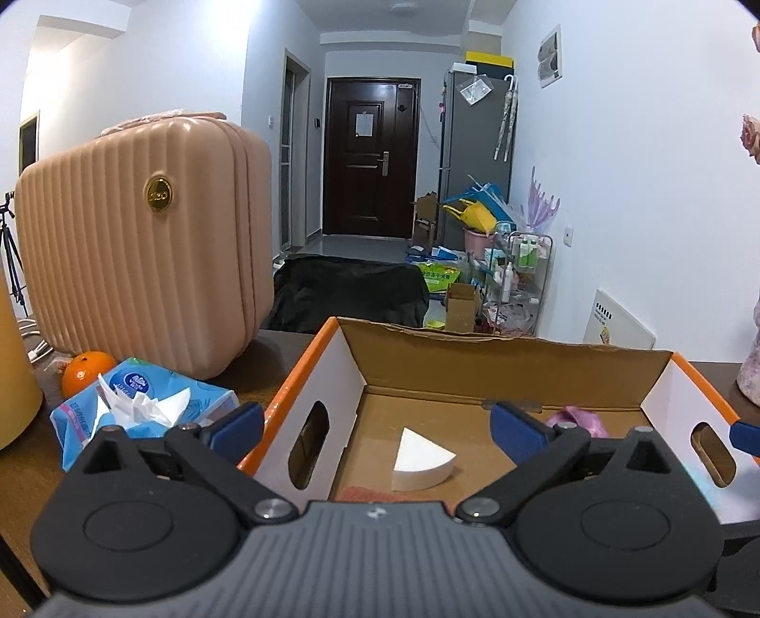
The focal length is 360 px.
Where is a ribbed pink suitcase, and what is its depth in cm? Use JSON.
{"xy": [146, 226], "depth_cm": 22.8}
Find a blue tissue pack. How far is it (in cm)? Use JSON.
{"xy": [138, 381], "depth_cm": 22.8}
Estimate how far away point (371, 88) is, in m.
3.742
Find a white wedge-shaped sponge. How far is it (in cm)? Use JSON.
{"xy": [423, 464], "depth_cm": 20.9}
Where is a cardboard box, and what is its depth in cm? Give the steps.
Pixel: (463, 299)
Edges: (446, 306), (477, 310)
Size in the image = √((477 - 446)² + (310 - 306)²) = 31 px
Physical size ≈ 17.5 cm
Distance = focal length × physical size / size in the image = 360 × 17.5 / 31 = 203.2 cm
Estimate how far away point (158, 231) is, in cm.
23.0
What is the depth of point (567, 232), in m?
1.513
